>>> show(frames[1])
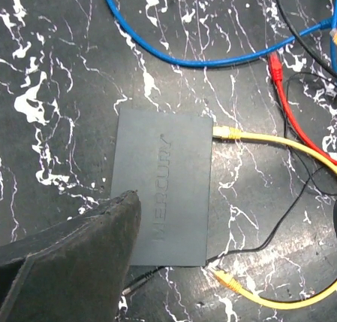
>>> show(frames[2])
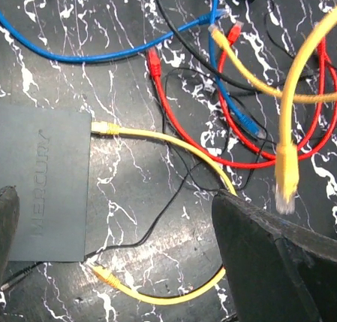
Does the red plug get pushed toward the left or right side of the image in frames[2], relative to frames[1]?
left

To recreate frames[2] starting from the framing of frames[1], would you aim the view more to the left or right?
right

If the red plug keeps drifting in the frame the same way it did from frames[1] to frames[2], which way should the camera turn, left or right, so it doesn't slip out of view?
left

